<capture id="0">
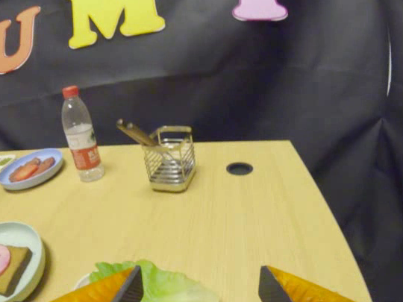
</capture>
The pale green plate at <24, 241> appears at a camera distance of 287 millimeters.
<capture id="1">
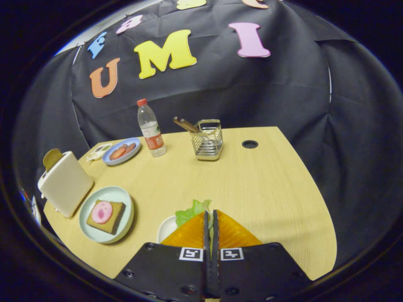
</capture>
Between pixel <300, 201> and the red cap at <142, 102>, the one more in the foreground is pixel <300, 201>.
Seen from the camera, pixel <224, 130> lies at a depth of 617 millimeters.
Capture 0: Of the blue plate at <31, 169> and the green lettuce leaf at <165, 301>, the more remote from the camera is the blue plate.
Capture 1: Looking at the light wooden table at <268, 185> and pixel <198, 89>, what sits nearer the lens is the light wooden table at <268, 185>.
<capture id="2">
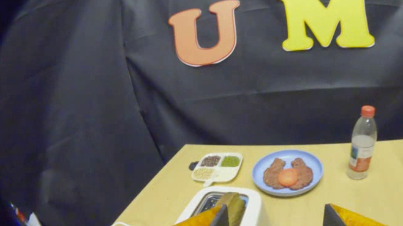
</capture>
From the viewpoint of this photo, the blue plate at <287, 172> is 486 millimeters away.
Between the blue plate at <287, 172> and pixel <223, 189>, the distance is 260 millimeters.
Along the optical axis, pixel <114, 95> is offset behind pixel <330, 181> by 450 millimeters.
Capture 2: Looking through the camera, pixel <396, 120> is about 506 millimeters away.
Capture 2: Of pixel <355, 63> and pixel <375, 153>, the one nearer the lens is pixel <375, 153>.
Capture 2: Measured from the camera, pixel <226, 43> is 753 millimeters away.
